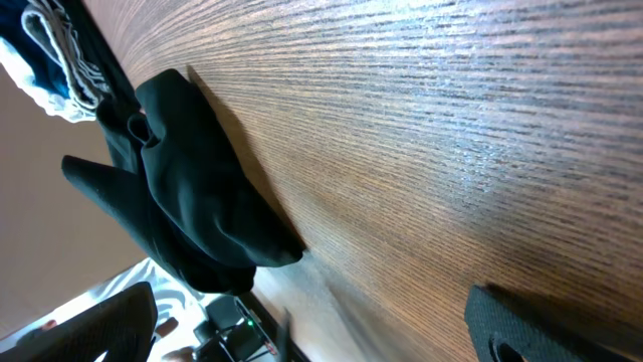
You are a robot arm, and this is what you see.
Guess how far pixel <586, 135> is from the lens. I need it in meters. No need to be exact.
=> 0.05
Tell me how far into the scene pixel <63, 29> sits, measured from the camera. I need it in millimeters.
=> 448
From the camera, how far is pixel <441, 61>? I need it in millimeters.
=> 68
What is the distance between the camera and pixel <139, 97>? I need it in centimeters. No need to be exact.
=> 21
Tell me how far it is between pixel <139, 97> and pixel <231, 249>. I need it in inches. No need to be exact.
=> 5
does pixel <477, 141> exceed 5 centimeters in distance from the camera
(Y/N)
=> Y
